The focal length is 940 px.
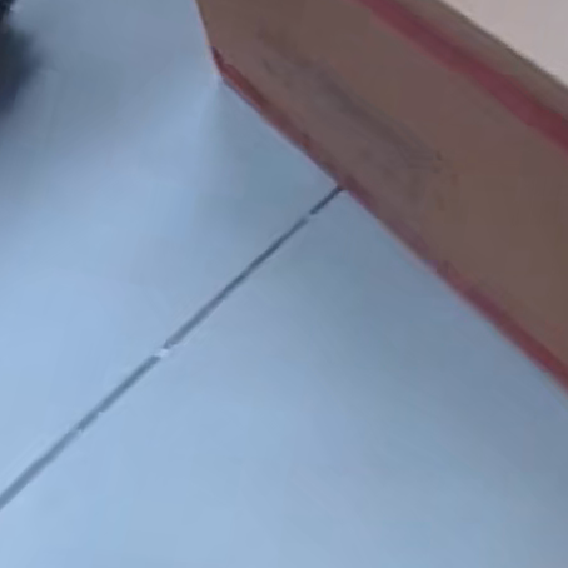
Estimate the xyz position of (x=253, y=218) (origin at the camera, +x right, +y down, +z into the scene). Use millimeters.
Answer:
(-37, -89, 1265)

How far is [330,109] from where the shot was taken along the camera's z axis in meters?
1.014

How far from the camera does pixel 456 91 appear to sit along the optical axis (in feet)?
2.598

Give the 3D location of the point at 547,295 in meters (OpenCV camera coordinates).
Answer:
(0.260, 0.012, 0.897)

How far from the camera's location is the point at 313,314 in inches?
44.01

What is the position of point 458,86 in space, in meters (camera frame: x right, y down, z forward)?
(0.149, -0.169, 0.782)

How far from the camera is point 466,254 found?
37.39 inches

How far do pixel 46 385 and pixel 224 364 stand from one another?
36.2cm

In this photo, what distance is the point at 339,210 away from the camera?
1.130 meters

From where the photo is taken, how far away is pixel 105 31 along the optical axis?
1.559 m

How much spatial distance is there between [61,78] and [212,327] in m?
0.584

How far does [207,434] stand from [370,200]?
1.161 ft

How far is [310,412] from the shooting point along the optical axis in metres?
1.127

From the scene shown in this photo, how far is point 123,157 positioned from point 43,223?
0.150 metres

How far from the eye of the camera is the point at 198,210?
132.4 cm

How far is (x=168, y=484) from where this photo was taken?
1.188 metres
